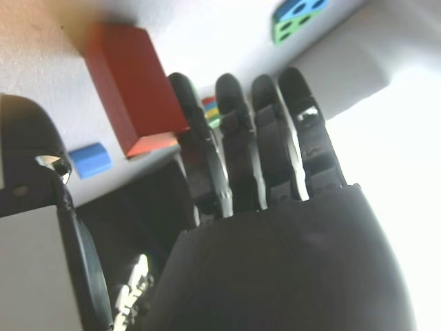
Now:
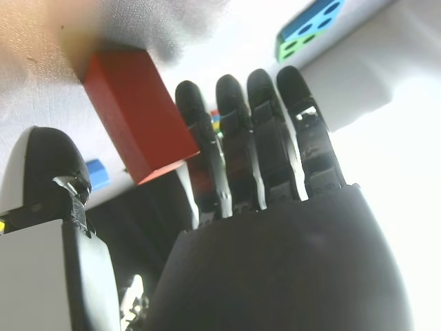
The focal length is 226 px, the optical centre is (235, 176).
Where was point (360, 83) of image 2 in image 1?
[357, 68]
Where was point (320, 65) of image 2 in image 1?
[318, 51]
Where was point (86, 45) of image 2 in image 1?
[86, 15]
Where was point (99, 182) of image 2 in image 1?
[100, 165]
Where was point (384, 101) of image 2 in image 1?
[382, 85]
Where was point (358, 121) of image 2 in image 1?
[356, 106]
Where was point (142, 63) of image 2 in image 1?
[139, 35]
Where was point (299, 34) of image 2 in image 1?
[293, 13]
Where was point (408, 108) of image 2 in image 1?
[406, 92]
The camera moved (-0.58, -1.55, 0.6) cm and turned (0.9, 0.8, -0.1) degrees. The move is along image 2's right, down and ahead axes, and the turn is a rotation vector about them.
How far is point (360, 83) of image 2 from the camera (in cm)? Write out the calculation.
Match in image 1: (357, 68)
Lens distortion: small
Without the rotation = (357, 68) rotated by (-0.9, -0.8, 0.1) degrees = (352, 73)
Disparity in y = 73 − 83 = -10 px
Pixels from centre = 73 − 176 = -103 px
Depth = (focal length × move down − pixels from centre × move ahead) ÷ disparity = (226 × (-1.55) − (-103) × 0.6) ÷ (-10) = (-350.3 − (-61.8)) ÷ (-10) = -288.5 ÷ (-10) = 28.9 cm
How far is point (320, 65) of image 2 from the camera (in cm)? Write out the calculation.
Match in image 1: (318, 51)
Lens distortion: small
Without the rotation = (318, 51) rotated by (-0.9, -0.8, 0.1) degrees = (314, 56)
Disparity in y = 56 − 65 = -9 px, too small to triangulate
Depth by eye ≈ 32.0 cm
